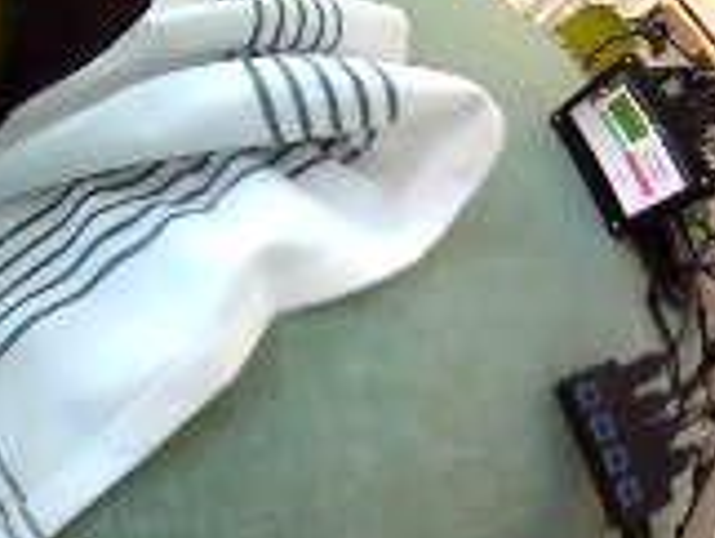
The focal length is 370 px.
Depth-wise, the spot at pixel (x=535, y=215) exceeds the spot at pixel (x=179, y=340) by 11.9 cm.
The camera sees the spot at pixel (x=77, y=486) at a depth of 8.1 cm.
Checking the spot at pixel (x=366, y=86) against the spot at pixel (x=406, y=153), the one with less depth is the spot at pixel (x=366, y=86).
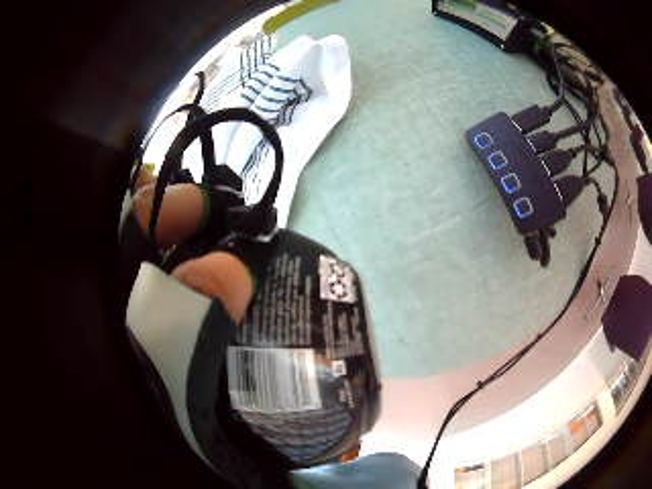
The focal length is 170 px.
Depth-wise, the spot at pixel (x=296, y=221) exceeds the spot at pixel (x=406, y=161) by 3.3 cm.
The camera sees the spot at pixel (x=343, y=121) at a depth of 12.3 cm.
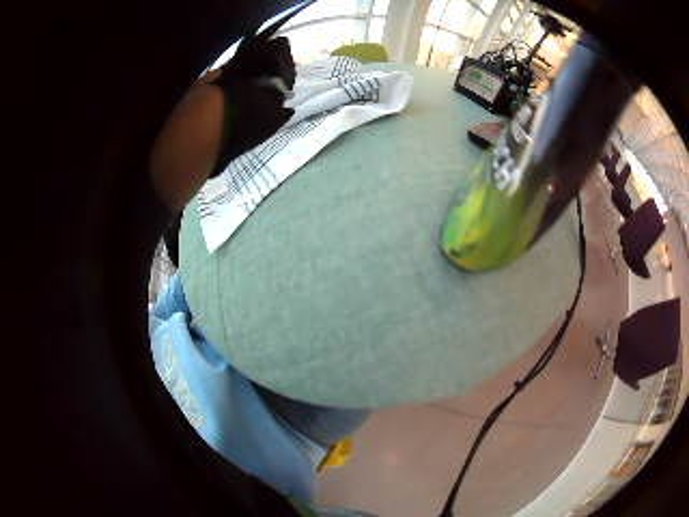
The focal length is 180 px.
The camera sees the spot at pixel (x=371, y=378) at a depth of 11.3 cm.
